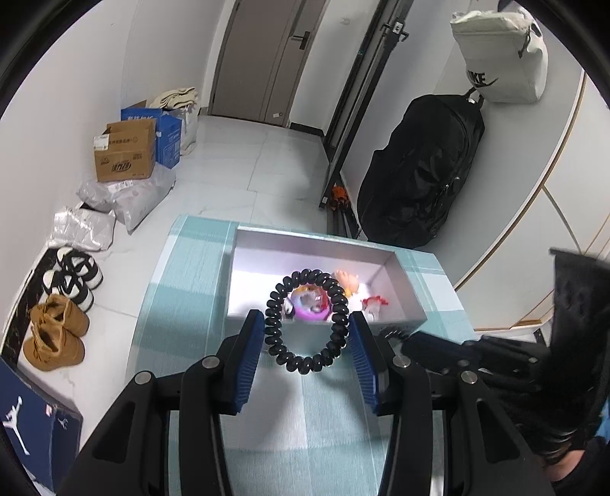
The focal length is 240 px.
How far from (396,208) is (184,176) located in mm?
1073

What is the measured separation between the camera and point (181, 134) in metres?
1.062

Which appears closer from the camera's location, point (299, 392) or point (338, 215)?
point (299, 392)

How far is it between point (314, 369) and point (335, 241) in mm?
153

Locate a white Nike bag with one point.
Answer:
(500,57)

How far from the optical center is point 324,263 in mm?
260

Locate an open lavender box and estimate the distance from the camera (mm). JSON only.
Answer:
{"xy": [410, 290], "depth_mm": 227}

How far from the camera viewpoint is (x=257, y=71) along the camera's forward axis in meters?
1.672

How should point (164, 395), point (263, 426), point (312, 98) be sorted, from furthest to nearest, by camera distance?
point (312, 98) > point (263, 426) > point (164, 395)

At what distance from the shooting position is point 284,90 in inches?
72.60

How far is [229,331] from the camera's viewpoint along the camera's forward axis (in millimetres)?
162

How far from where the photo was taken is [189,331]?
7.40 inches

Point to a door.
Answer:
(267, 57)

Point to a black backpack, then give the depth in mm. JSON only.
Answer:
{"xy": [419, 168], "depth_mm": 438}

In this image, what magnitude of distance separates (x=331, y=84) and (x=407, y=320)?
2391 mm

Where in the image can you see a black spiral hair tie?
(308, 321)

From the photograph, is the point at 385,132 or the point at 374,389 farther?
the point at 385,132

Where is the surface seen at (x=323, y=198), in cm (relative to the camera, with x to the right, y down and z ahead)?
(9.6, -30.2, 112.9)

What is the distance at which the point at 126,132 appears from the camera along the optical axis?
602mm

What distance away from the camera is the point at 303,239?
0.766ft

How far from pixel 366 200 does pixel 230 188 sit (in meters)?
0.745

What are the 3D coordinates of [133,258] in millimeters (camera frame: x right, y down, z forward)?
(-599, -8, 667)
